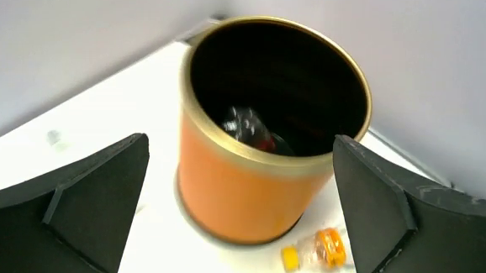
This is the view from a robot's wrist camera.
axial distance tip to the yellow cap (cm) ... 5.3
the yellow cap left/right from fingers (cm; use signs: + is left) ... -6.2
